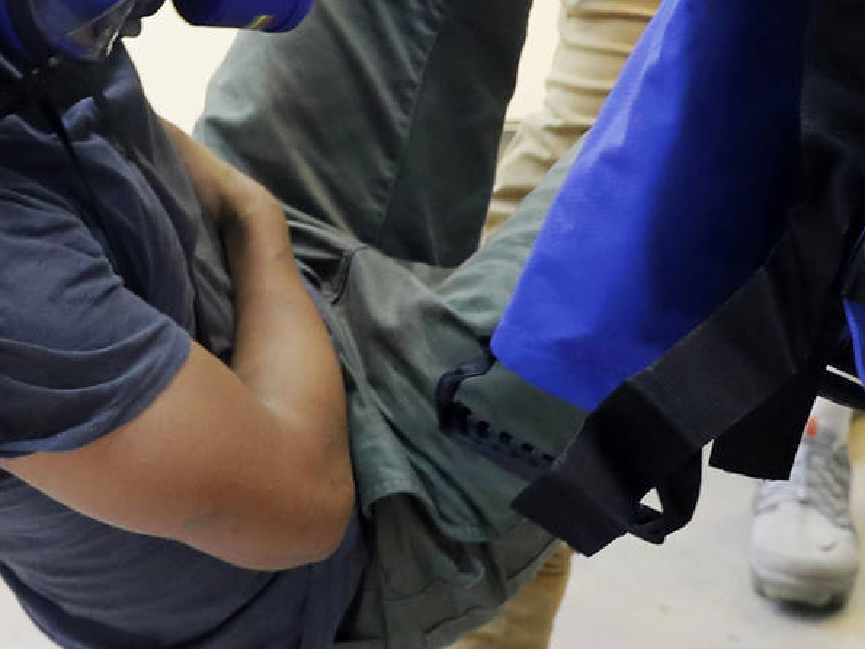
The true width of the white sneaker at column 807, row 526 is 0.3 ft.
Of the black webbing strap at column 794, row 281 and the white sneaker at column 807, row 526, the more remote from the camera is the white sneaker.
